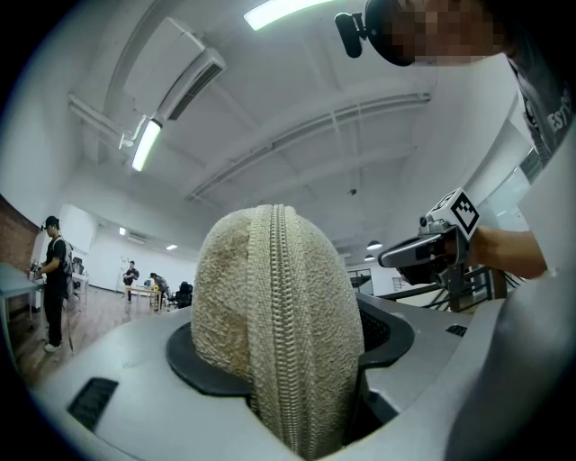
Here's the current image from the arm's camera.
Estimate depth: the point at (188,275). [feet]
=> 22.0 feet
The point at (304,213) is it farther from camera than the point at (304,165)? Write 1 for yes and 0 for no.
=> 1
Depth estimate for the point at (168,180), please. [feet]
=> 8.5 feet
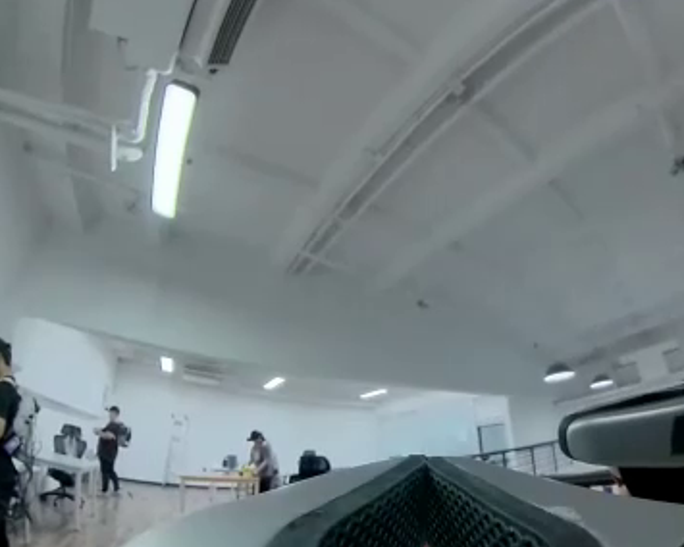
Estimate depth: the point at (180,212). [feet]
=> 10.4 feet
The point at (486,364) is it farther from camera than the point at (395,56)? Write 1 for yes and 0 for no.
=> 1
Depth estimate for the point at (453,299), please. [feet]
=> 15.8 feet
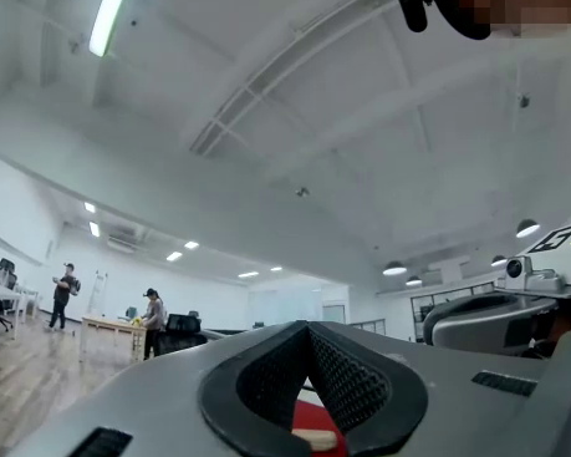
Estimate depth: the point at (346,106). [feet]
=> 7.1 feet
The point at (218,178) is it farther from camera than the point at (350,248)? Write 1 for yes and 0 for no.
=> 0
Depth estimate for the point at (299,143), please. [feet]
=> 9.1 feet
